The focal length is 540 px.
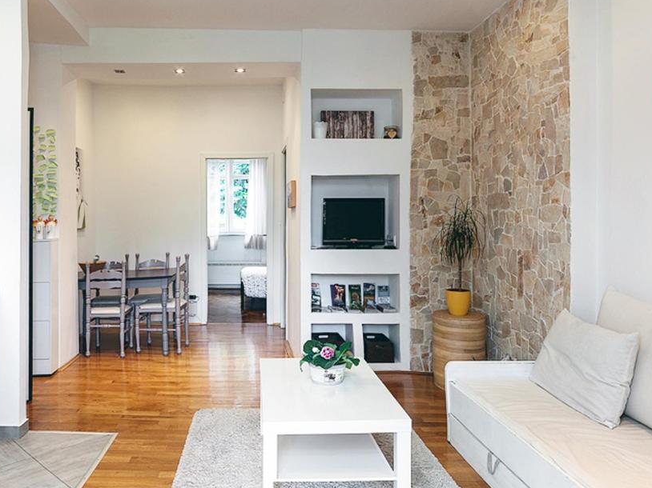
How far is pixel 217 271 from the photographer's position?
10.2 meters

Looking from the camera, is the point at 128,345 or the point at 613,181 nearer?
the point at 613,181

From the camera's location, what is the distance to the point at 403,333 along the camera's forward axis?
4737 mm

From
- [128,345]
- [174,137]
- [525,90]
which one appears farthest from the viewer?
[174,137]

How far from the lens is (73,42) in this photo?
14.5ft

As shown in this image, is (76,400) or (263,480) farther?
(76,400)

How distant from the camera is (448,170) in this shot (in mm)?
4739

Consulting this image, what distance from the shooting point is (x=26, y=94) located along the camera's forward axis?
3.27 metres

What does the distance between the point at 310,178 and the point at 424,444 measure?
243 cm

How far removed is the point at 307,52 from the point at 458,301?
7.92ft

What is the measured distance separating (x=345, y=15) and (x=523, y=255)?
7.54 ft

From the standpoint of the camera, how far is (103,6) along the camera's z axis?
4060 millimetres

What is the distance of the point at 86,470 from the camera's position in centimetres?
271

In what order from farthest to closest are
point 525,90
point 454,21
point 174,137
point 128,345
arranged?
point 174,137, point 128,345, point 454,21, point 525,90

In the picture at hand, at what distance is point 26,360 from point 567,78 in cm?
383

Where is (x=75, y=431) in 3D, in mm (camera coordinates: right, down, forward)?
(-1544, 1159, 3233)

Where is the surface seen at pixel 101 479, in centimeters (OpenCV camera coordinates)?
(-112, 118, 262)

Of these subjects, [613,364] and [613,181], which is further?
[613,181]

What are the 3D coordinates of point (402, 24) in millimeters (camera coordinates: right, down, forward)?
(628, -1814, 4551)

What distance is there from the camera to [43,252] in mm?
4529

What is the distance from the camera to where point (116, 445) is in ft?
9.99

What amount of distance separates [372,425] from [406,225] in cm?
268

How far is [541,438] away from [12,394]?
2889 millimetres
